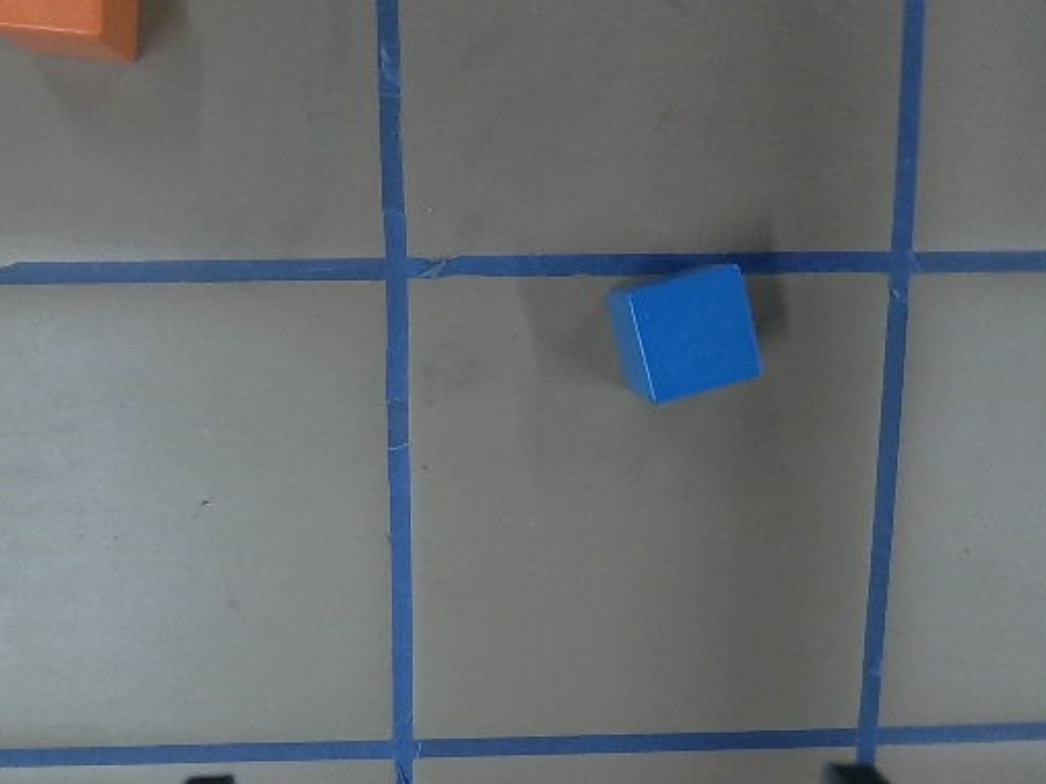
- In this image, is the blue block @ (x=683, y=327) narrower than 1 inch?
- nope
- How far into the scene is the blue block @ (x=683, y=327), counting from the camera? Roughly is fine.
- Somewhere near 41 centimeters.
